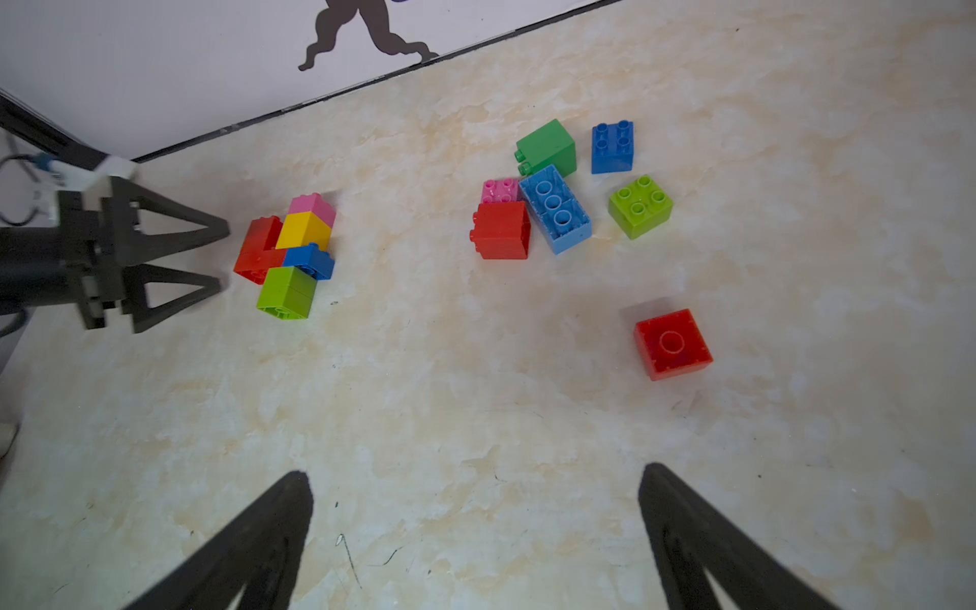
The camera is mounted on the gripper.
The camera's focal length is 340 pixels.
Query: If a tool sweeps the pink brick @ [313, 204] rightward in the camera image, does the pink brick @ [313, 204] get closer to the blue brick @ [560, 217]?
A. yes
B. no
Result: A. yes
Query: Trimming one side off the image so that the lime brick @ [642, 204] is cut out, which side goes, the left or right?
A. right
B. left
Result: A. right
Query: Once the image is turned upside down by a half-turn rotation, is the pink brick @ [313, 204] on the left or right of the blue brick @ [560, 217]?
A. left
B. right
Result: B. right
